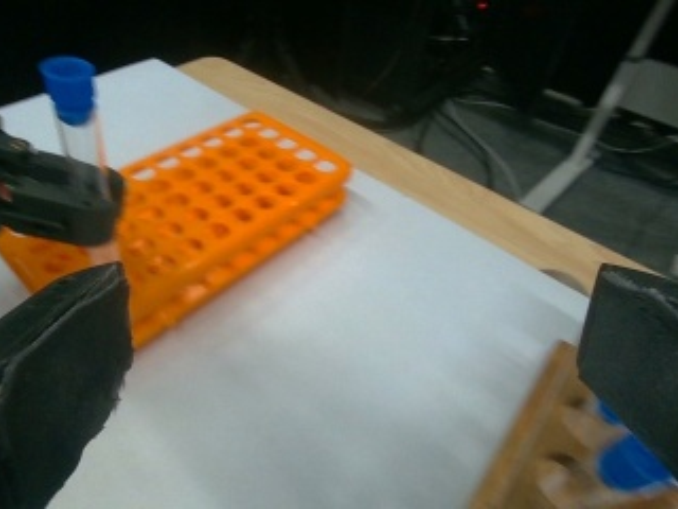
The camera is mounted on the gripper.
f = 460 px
> Less than 300 mm between the lens and the spot at pixel <90, 98>?
A) Yes
B) No
A)
> how far between the spot at pixel <335, 363> and the spot at pixel <98, 321>
A) 120 mm
B) 60 mm
C) 241 mm
C)
> Looking from the camera, how much further away is the spot at pixel <524, 64> than the spot at pixel <524, 342>?
A) 5863 mm
B) 2775 mm
C) 1313 mm
D) 12387 mm
C)
> please estimate depth for the spot at pixel <335, 363>
A) 146 mm
B) 71 mm
C) 34 mm
D) 302 mm
D)
> Of the spot at pixel <98, 321> and the spot at pixel <11, 138>, which lies nearer to the camera?
A) the spot at pixel <98, 321>
B) the spot at pixel <11, 138>
A)
